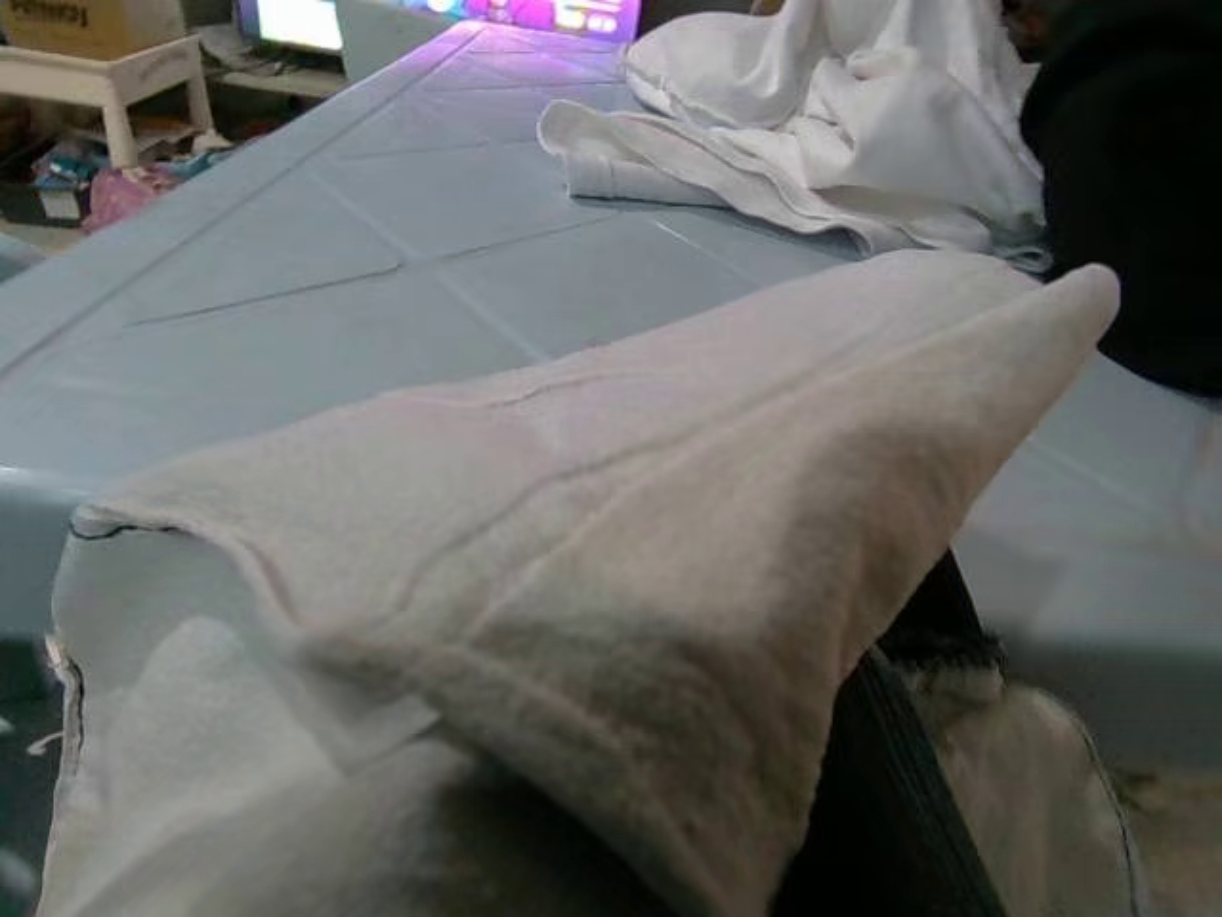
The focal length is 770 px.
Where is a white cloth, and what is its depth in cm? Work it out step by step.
Position in the image: (860, 115)
Edges: (539, 131), (1018, 131)
Size in the image = 1018 - 539 = 479 px
Real size ~ 19.3 cm
Distance from the camera = focal length * real size / size in the image = 770 * 19.3 / 479 = 31.0 cm
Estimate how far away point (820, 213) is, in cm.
30.2
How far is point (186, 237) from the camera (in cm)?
23.1
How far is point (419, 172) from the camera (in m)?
0.312
